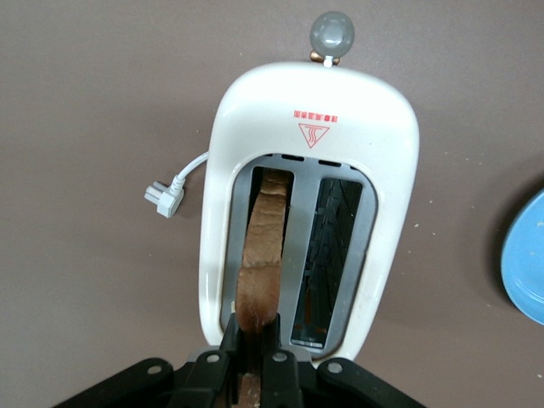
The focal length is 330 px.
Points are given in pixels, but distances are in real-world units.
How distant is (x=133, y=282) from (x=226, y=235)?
0.277 metres

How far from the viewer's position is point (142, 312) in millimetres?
446

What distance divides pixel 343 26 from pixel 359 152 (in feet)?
0.246

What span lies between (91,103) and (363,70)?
28.9cm

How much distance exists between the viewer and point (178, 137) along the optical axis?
14.11 inches

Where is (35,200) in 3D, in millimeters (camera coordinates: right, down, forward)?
(-296, -9, 404)

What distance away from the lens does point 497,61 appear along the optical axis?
0.305 metres

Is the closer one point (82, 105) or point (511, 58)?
point (511, 58)

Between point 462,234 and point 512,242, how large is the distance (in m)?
0.048

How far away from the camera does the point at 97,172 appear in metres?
0.383

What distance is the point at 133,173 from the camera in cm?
37.9

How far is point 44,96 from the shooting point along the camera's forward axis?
358mm

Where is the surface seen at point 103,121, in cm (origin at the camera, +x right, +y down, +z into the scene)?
(-18.9, -9.5, 36.1)

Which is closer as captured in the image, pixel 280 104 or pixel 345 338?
pixel 280 104

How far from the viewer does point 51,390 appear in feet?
1.697

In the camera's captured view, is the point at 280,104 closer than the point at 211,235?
Yes

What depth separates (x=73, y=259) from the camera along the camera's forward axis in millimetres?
428

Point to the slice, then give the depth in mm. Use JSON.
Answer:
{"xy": [263, 246], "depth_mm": 165}
